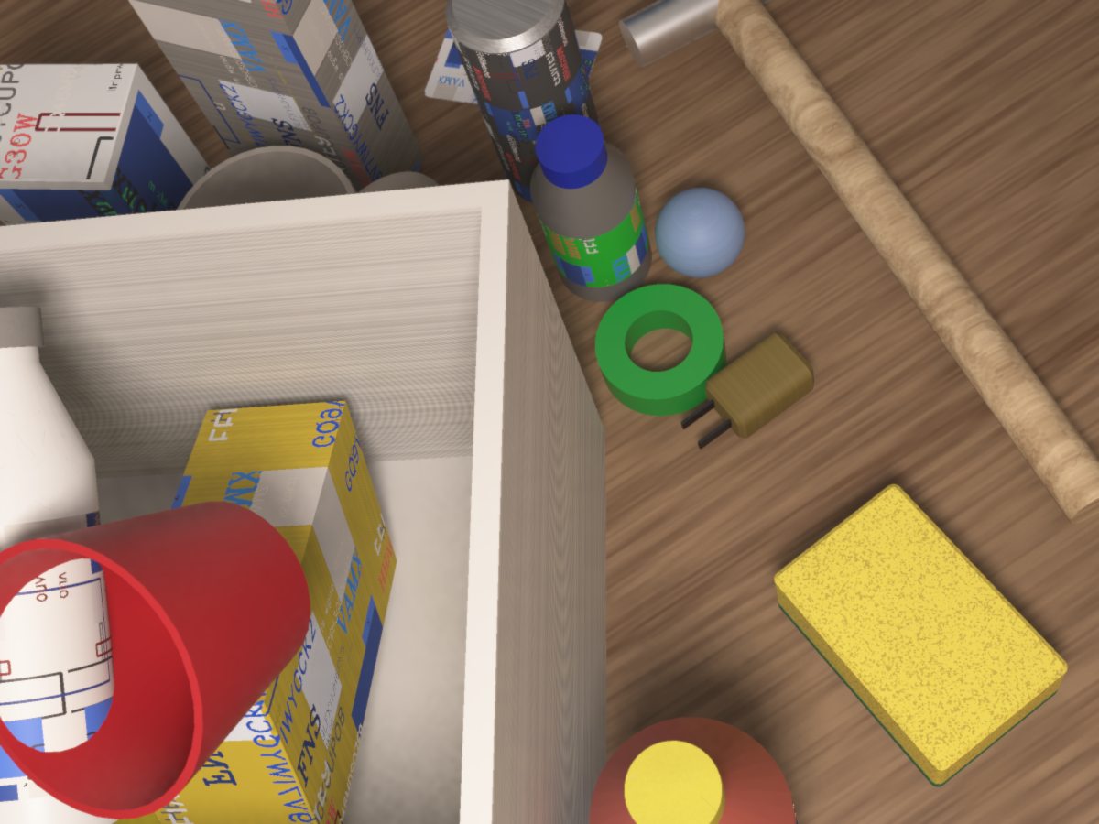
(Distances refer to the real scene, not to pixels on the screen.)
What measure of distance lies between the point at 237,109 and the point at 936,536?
38.1 centimetres

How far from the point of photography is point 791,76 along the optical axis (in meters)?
0.75

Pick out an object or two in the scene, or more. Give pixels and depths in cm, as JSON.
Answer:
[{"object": "sponge", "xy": [919, 634], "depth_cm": 61.6}, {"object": "can", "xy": [520, 73], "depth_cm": 67.2}]

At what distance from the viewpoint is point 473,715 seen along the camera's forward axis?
0.45m

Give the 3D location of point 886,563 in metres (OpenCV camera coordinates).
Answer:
(0.139, 0.062, 0.630)

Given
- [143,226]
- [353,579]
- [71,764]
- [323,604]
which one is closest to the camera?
[71,764]

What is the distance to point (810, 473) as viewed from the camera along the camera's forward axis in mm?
693

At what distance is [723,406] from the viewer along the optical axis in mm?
691

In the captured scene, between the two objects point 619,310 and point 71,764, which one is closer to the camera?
point 71,764

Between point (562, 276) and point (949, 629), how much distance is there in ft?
0.83

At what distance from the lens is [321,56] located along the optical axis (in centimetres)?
67.6

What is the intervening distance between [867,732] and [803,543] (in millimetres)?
88

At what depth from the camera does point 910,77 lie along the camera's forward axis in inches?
30.24

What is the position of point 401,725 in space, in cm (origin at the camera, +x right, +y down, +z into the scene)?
(-6.5, 13.9, 67.7)

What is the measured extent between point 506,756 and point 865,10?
485 mm

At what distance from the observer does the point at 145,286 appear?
0.57m

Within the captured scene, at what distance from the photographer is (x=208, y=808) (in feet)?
1.88
